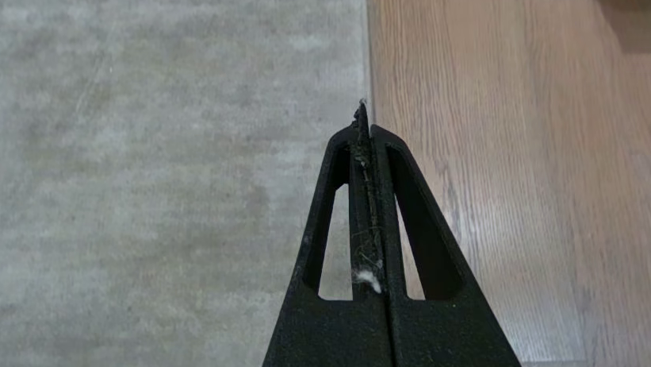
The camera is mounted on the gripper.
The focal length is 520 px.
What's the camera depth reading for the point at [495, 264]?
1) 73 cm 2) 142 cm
1

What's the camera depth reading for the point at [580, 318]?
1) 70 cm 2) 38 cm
1

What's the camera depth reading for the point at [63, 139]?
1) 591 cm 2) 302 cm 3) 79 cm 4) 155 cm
3

